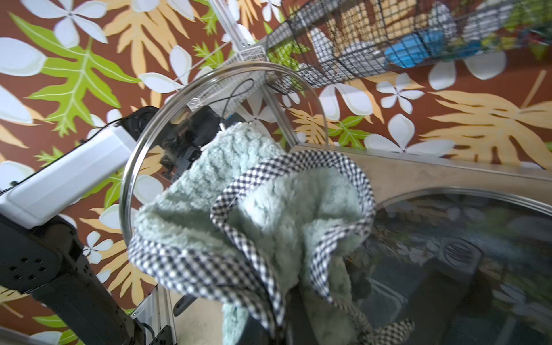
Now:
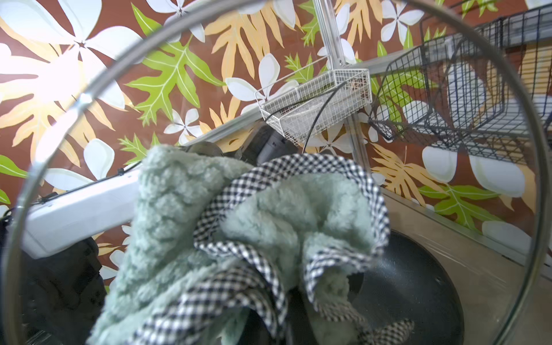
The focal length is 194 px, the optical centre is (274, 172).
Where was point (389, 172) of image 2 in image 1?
[306, 128]
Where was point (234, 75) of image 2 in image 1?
[147, 70]
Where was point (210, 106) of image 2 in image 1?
[131, 104]
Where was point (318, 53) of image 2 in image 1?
[222, 39]
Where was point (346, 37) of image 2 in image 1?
[241, 22]
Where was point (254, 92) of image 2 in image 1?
[172, 83]
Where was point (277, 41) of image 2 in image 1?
[181, 34]
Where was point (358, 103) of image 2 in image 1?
[263, 74]
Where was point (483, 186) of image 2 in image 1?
[355, 113]
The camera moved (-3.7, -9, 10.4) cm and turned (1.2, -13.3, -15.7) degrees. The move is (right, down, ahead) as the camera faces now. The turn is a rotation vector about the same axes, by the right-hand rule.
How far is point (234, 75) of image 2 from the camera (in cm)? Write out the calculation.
In image 1: (147, 70)
Lens distortion: small, but non-square pixels can throw off triangulation
Depth ≈ 54.8 cm
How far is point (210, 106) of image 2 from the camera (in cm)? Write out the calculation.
In image 1: (131, 104)
Lens distortion: small
Corrected for the turn = (131, 104) rotated by (-1.2, 13.3, 15.7) degrees = (211, 90)
Shift in y = 90 - 106 = -16 px
Pixels from centre = 90 - 172 = -82 px
Depth = (focal length · move down - pixels from centre · move ahead) / shift = (194 · (-9) - (-82) · 10.4) / (-16) = (-1746 - (-852.8)) / (-16) = -893.2 / (-16) = 55.8 cm
